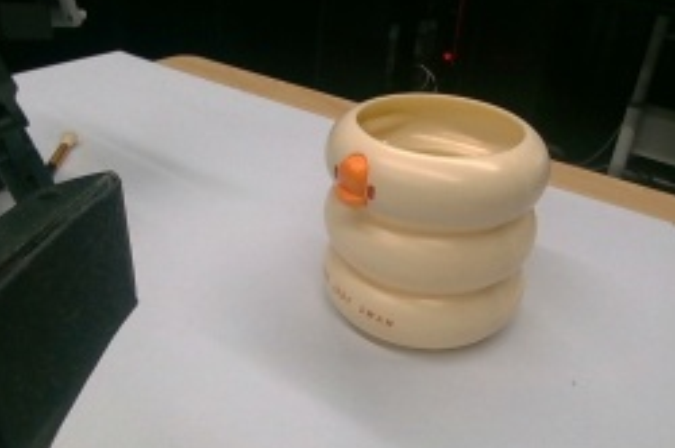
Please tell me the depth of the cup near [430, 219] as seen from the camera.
From the lens, the cup near [430, 219] is about 0.238 metres away.
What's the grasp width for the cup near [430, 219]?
The real width of the cup near [430, 219] is roughly 0.096 metres.
